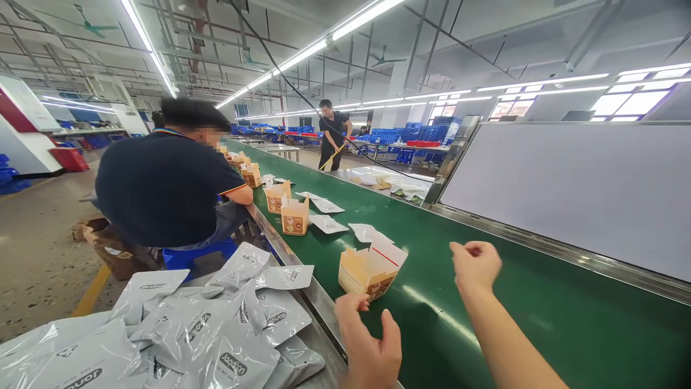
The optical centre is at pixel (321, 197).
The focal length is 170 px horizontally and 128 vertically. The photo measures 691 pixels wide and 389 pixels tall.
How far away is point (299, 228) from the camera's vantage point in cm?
53.8

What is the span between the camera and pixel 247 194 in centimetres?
74.0

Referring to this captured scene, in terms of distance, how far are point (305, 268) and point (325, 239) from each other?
7.24 inches

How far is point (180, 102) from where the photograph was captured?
59.5cm

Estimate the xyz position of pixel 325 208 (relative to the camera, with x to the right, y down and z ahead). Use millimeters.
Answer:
(15, 62, 705)

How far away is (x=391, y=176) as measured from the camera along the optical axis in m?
1.260

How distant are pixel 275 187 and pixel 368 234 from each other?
40.6cm

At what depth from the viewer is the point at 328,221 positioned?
614 mm

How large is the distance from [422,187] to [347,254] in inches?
39.55

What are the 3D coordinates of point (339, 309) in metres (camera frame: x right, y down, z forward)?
(0.024, 0.201, 0.231)

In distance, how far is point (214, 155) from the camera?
68.0 centimetres

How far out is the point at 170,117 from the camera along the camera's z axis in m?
0.613

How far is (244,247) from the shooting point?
0.453m

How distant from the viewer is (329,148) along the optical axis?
279.9cm

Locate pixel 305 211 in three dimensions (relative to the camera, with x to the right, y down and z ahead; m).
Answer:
(-0.051, 0.061, 0.534)
